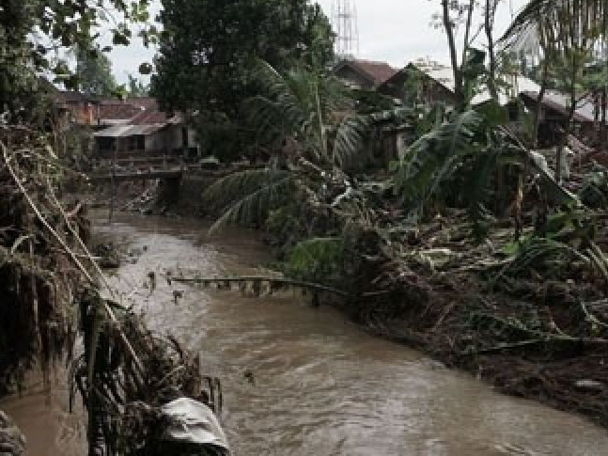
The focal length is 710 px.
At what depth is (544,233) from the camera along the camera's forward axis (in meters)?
8.88

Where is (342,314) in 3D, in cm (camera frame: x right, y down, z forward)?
(55, 121, 995)

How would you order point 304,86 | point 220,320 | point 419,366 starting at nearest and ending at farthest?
1. point 419,366
2. point 220,320
3. point 304,86

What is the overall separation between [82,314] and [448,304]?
17.8ft

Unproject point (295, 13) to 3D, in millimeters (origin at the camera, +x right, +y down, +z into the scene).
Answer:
(-243, -7177, 24167)

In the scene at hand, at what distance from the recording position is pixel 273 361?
8078 millimetres

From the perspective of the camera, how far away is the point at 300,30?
24.3 m

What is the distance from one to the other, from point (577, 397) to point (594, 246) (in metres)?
2.70

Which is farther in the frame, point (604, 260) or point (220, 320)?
point (220, 320)

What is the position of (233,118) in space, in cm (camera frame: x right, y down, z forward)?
(-232, -368, 2463)

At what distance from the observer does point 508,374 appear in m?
6.83

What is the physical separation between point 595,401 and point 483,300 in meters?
2.47

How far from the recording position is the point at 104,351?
12.4 feet

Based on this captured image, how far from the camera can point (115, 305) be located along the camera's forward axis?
156 inches

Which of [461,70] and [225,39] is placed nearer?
[461,70]

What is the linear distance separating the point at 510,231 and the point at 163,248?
9938 millimetres

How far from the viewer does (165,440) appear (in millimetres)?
3219

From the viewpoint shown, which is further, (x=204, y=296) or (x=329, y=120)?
(x=329, y=120)

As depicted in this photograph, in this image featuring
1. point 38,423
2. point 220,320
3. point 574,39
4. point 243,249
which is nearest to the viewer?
point 574,39

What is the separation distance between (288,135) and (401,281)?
6.46 m

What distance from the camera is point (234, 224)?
22.0 m

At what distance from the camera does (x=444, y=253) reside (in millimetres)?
10219

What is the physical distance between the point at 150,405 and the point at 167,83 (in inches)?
895
